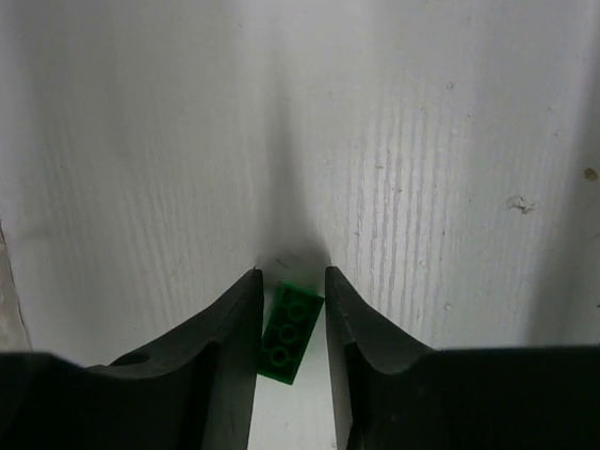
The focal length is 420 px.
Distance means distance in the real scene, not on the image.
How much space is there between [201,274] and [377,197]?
0.07m

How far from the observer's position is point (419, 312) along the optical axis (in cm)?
16.0

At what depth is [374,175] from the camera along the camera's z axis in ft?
0.47

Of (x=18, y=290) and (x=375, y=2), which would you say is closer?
(x=375, y=2)

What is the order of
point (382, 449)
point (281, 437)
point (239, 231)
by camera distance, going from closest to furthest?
1. point (382, 449)
2. point (239, 231)
3. point (281, 437)

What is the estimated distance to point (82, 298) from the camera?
0.15m

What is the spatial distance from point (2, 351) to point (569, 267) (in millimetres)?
214

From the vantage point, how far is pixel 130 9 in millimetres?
127

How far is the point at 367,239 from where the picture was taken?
0.15 m

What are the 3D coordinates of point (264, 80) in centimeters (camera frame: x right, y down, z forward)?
(-1.1, -4.6, 13.4)

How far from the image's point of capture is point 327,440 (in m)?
0.17

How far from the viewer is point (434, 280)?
0.16m

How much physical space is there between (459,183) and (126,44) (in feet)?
0.39

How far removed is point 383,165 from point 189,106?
0.219 ft

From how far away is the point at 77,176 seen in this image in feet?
0.46

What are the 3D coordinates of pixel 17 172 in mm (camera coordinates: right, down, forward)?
(-93, -17, 139)

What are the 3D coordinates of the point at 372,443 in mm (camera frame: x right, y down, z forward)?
(11, 32, 61)

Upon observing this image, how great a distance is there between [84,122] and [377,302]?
118 mm

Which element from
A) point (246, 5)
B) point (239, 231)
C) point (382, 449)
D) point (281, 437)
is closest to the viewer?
point (382, 449)

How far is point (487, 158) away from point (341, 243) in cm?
5.9

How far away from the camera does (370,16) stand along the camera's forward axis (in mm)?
130

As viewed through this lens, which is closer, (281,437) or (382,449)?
(382,449)

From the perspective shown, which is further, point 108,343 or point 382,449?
point 108,343
